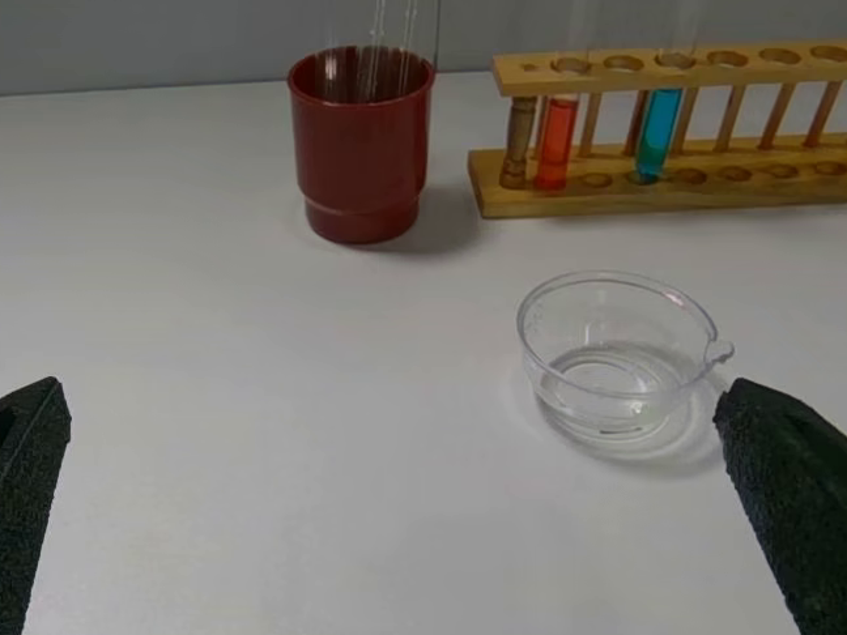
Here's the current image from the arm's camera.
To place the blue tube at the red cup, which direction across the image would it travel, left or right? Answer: left
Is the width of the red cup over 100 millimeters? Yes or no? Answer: no
